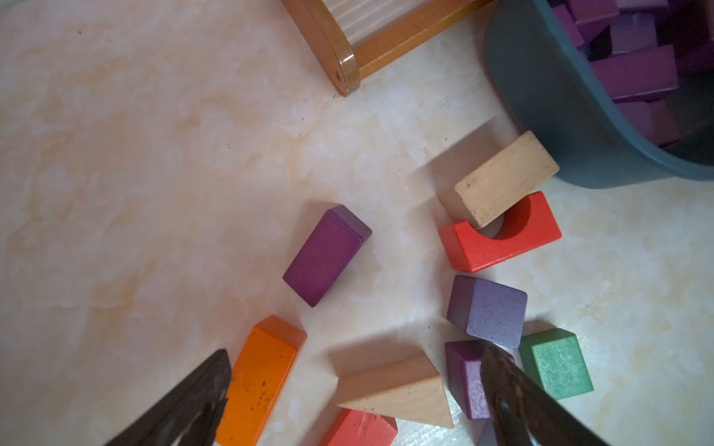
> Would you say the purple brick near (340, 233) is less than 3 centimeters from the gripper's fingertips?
no
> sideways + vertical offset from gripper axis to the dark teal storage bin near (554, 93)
10.4 centimeters right / 8.3 centimeters up
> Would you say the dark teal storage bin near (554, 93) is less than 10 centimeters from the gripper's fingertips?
no
